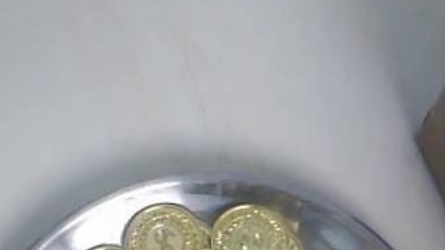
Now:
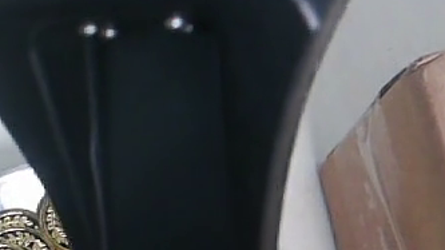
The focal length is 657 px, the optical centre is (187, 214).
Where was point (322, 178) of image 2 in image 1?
[422, 147]
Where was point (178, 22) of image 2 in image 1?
moved
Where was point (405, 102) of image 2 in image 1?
out of view
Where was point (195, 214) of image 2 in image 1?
moved
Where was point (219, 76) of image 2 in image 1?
moved
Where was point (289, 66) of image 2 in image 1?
moved
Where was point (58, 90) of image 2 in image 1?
moved
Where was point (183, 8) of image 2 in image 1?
moved
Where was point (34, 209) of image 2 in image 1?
[119, 241]
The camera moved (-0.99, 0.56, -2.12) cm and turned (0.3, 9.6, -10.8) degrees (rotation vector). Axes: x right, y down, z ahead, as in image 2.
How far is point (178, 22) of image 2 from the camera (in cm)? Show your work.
Match in image 1: it moved, so can't triangulate
Estimated depth: about 7.1 cm
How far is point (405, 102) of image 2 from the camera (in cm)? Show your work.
Match in image 1: out of view, so can't triangulate
Estimated depth: about 25.1 cm
